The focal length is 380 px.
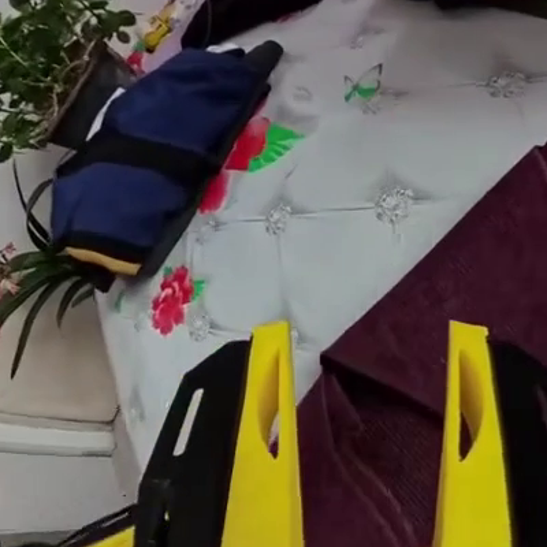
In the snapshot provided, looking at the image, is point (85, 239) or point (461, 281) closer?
point (461, 281)

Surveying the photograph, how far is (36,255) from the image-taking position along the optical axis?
3.993ft

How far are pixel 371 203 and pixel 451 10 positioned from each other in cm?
28.9

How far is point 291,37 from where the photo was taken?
1.960ft

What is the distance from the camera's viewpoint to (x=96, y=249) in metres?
0.511

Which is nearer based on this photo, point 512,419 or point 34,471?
point 512,419

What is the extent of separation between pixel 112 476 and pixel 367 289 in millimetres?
2261

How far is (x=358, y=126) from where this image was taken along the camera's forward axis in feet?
1.351

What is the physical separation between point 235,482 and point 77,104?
845 mm

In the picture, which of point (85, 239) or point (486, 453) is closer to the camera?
point (486, 453)

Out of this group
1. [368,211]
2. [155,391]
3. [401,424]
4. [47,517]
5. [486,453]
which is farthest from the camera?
[47,517]

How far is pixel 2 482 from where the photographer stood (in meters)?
1.587

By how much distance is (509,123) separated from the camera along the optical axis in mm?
289

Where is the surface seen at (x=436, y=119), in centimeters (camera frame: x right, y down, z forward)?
(15.3, -15.6, 34.4)

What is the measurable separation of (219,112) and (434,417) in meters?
0.493

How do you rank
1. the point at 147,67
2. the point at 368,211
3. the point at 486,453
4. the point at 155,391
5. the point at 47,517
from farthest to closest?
the point at 47,517 → the point at 147,67 → the point at 155,391 → the point at 368,211 → the point at 486,453

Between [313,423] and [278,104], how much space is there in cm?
44.0

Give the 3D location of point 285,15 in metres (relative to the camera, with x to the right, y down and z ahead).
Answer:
(0.005, -0.486, 0.653)

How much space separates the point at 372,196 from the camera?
35.9 centimetres

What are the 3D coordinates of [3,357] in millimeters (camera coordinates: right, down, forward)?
(-1360, 359, 1667)

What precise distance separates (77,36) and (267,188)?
645mm

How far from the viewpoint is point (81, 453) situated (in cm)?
194.2

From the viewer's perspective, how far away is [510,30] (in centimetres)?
32.1
